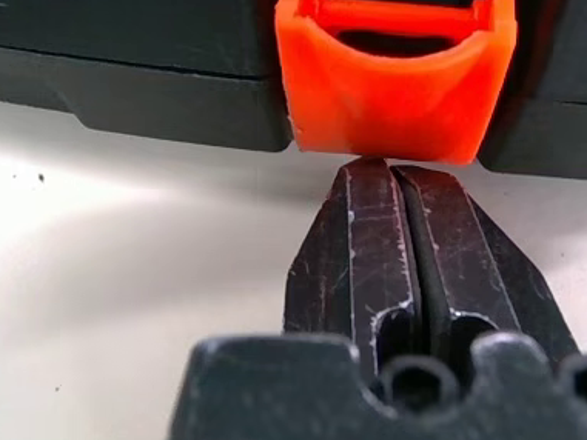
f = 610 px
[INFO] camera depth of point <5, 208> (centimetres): 11.9
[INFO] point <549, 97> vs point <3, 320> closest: point <549, 97>
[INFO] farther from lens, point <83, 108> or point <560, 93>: point <83, 108>
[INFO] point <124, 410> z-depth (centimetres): 10.1
